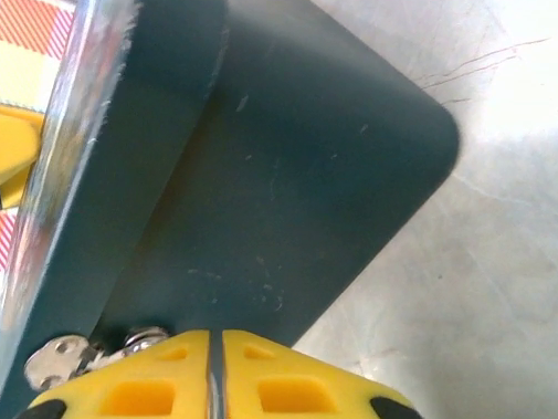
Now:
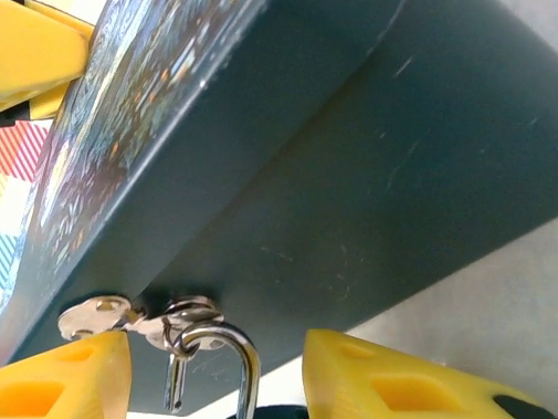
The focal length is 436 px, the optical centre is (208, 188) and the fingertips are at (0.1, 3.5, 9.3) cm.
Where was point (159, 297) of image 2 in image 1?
[117, 334]
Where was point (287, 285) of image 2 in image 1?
[225, 303]
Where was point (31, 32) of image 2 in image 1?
out of view
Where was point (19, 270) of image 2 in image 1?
out of view
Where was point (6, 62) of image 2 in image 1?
out of view
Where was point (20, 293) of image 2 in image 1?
out of view
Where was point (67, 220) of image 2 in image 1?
[25, 279]
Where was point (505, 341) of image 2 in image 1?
[410, 314]
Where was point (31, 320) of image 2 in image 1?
[3, 379]
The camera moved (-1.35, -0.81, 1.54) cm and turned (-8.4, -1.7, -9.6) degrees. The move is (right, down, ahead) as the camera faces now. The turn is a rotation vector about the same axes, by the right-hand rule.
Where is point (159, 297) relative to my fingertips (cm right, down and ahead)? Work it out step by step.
Match in image 1: (117, 334)
Lens distortion: small
Corrected for the turn = (117, 334) rotated by (8.4, 1.7, 9.6) degrees = (116, 250)
Parallax in y = 250 - 297 = -47 px
Pixels from centre = 250 - 188 = 62 px
Depth = (focal length × move down - pixels from centre × move ahead) / parallax = (436 × (-0.81) - 62 × 1.54) / (-47) = (-353.16 - 95.48) / (-47) = -448.64 / (-47) = 9.5 cm
Right of the camera = (x - centre x) × depth / focal length = (159 - 208) × 9.5 / 436 = -1.1 cm
Down from the camera = (y - centre y) × depth / focal length = (297 - 188) × 9.5 / 436 = 2.4 cm
Offset = (right, down, depth) - fingertips = (-1.1, 2.4, 9.5) - (0.1, 3.5, 9.3) = (-1.2, -1.1, 0.2) cm
Is that point where the fingertips would close? maybe
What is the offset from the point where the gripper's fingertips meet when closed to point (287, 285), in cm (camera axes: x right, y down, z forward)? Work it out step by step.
Match in image 1: (225, 303)
Lens distortion: small
Corrected for the turn = (225, 303) rotated by (8.4, 1.7, 9.6) degrees = (224, 239)
Parallax in x = 224 - 287 = -63 px
Pixels from centre = 224 - 208 = 16 px
Depth = (focal length × move right - pixels from centre × move ahead) / parallax = (436 × (-1.35) - 16 × 1.54) / (-63) = (-588.6 - 24.64) / (-63) = -613.24 / (-63) = 9.7 cm
Right of the camera = (x - centre x) × depth / focal length = (287 - 208) × 9.7 / 436 = 1.8 cm
Down from the camera = (y - centre y) × depth / focal length = (285 - 188) × 9.7 / 436 = 2.2 cm
Offset = (right, down, depth) - fingertips = (1.8, 2.2, 9.7) - (0.1, 3.5, 9.3) = (1.7, -1.3, 0.4) cm
Is that point where the fingertips would close? maybe
